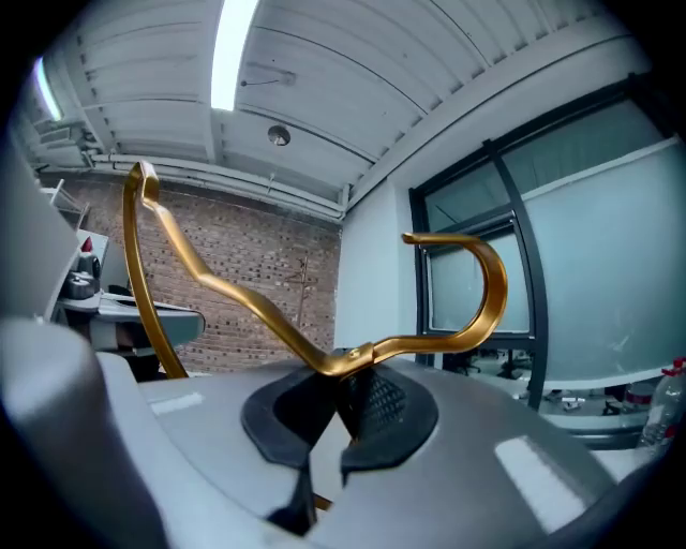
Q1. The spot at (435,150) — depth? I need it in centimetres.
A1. about 114.2 centimetres

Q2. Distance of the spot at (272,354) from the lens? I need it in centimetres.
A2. about 162.0 centimetres

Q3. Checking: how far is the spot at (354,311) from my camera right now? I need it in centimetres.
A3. about 173.6 centimetres

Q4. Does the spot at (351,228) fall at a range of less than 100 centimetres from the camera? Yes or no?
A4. no

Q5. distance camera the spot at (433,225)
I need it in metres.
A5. about 1.544 metres

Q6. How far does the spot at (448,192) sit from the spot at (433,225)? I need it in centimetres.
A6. about 38.6 centimetres

